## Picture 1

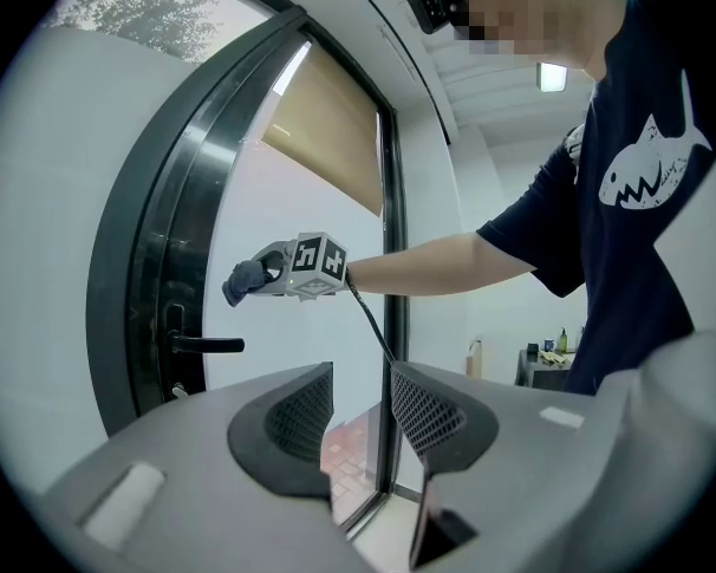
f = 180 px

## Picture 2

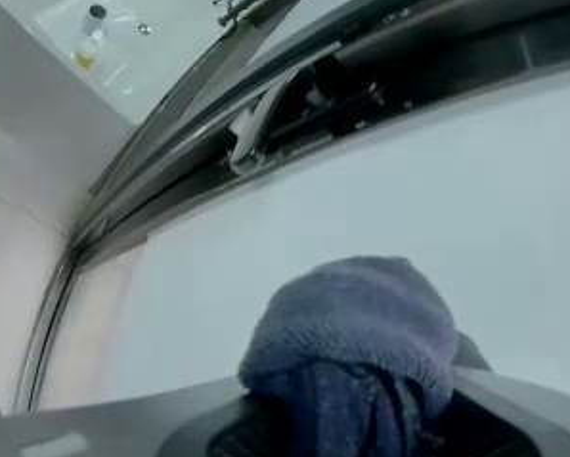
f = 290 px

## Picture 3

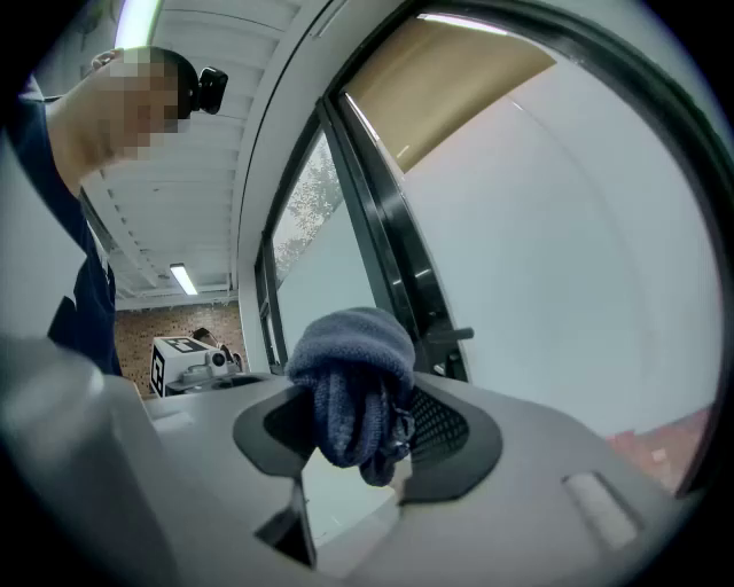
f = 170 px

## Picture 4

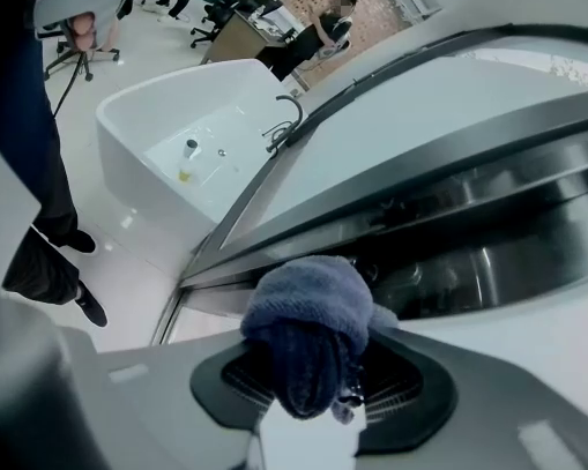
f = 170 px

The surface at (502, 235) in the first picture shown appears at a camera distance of 23.4 centimeters.
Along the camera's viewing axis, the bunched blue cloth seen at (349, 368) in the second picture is 7.7 centimeters out.
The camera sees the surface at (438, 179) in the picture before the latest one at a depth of 39.5 centimeters.
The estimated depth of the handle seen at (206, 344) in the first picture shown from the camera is 20.1 centimeters.
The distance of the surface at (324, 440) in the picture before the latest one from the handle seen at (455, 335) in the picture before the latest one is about 33.9 centimeters.
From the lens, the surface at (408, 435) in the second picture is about 7.2 centimeters away.
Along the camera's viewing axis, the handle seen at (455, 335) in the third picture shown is 33.9 centimeters out.
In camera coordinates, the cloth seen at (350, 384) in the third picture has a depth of 8.3 centimeters.
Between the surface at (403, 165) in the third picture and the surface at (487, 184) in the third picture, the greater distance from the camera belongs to the surface at (403, 165) in the third picture.
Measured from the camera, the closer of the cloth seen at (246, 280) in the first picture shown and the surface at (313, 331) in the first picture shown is the cloth seen at (246, 280) in the first picture shown.
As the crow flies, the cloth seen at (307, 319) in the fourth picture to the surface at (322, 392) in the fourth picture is 4.6 centimeters.
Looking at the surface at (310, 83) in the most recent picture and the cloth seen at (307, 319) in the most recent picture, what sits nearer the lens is the cloth seen at (307, 319) in the most recent picture.
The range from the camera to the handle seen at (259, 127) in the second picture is 18.2 centimeters.
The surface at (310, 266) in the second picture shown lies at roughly 18.9 centimeters from the camera.
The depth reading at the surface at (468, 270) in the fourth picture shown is 9.9 centimeters.
